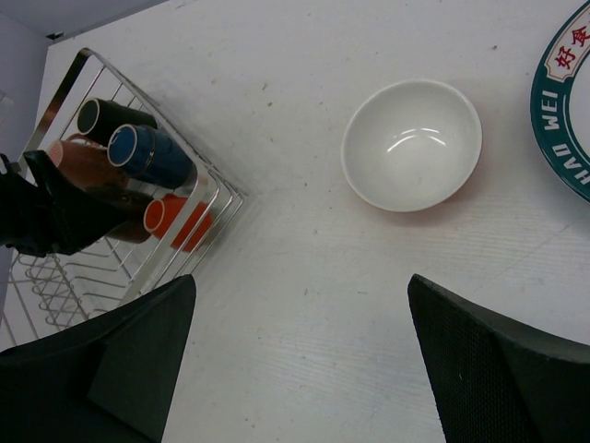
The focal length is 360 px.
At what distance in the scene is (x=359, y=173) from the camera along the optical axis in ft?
1.10

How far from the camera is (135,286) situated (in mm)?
359

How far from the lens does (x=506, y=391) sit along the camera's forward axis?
0.07 metres

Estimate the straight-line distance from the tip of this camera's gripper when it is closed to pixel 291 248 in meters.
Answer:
0.26

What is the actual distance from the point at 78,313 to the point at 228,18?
49.4 cm

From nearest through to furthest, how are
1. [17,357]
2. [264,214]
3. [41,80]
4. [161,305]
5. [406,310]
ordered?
1. [17,357]
2. [161,305]
3. [406,310]
4. [264,214]
5. [41,80]

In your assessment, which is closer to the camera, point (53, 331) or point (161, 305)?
point (161, 305)

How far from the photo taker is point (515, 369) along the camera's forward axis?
0.236 ft

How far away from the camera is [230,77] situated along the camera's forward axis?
1.585 ft

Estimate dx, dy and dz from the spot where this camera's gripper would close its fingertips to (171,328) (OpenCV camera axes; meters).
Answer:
(-0.043, 0.016, -0.028)

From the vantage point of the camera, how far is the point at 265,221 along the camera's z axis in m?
0.43

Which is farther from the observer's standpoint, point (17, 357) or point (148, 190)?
point (148, 190)

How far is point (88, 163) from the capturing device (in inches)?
18.19

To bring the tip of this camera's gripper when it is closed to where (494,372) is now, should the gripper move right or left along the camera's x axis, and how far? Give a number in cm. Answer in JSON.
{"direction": "right", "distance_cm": 4.4}

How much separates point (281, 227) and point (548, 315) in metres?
0.26

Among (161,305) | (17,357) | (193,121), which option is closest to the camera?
(17,357)

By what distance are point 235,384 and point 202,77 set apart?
407 mm

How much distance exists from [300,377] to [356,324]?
8.5cm

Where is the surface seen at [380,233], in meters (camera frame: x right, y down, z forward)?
(0.077, 0.007, 0.360)

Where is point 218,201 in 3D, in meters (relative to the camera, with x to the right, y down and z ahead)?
(-0.107, -0.033, 0.462)

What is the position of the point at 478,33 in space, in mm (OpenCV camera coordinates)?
(168, -185, 342)

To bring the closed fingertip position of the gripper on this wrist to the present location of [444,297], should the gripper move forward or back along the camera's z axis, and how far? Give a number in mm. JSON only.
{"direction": "back", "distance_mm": 38}

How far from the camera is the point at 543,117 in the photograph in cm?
26.9

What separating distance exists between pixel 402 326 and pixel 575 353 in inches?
11.11

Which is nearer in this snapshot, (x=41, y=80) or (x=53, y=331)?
(x=53, y=331)

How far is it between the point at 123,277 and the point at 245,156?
260mm

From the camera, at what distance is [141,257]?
0.51 metres
